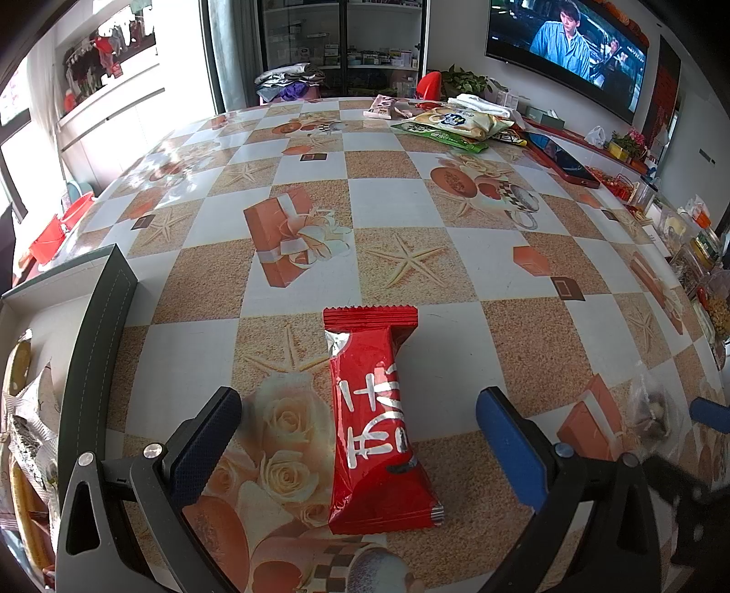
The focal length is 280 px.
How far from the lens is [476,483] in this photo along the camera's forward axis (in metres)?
0.090

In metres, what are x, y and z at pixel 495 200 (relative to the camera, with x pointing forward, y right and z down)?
(0.204, 0.116, -0.093)

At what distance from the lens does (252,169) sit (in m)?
0.234

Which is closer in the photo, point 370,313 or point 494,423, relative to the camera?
point 494,423

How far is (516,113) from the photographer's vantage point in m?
0.366

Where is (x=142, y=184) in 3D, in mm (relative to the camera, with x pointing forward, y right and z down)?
(246, -271, -158)

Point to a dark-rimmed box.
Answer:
(98, 328)

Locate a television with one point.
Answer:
(566, 49)

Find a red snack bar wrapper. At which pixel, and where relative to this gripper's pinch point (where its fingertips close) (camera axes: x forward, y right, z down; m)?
(378,419), offset (-0.042, 0.007, 0.001)

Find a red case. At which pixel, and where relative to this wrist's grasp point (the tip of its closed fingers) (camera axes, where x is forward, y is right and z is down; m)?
(566,160), offset (0.146, 0.300, -0.252)

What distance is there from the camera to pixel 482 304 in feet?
0.461

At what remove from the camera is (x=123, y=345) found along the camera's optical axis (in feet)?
0.403

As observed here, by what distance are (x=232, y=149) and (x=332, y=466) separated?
341mm

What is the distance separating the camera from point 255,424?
4.12 inches

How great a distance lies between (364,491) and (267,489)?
0.041 metres

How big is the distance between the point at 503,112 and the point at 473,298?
43.3cm

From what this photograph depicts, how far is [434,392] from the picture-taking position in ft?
0.373

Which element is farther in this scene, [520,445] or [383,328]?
[383,328]

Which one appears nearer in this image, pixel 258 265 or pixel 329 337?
pixel 329 337

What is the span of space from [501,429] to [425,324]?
6.4 centimetres

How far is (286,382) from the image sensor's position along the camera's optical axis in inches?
4.58
